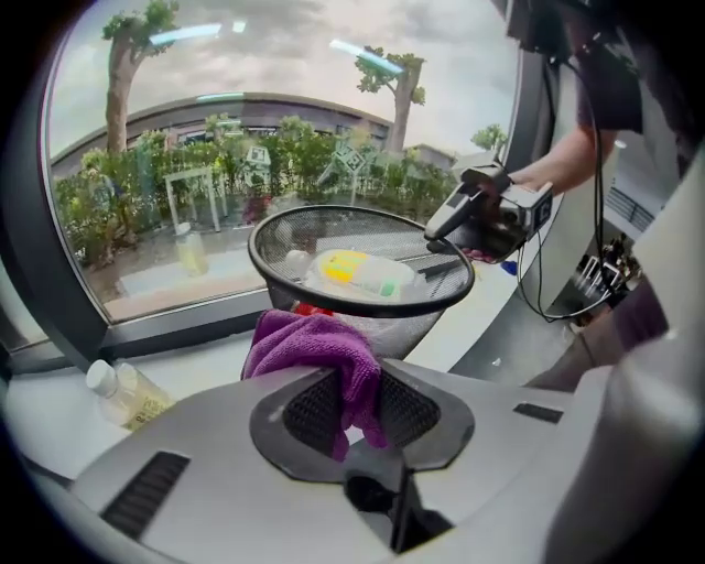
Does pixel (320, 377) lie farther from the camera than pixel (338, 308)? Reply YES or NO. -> NO
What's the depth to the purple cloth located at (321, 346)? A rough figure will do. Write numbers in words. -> ninety-one millimetres
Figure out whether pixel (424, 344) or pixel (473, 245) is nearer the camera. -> pixel (473, 245)
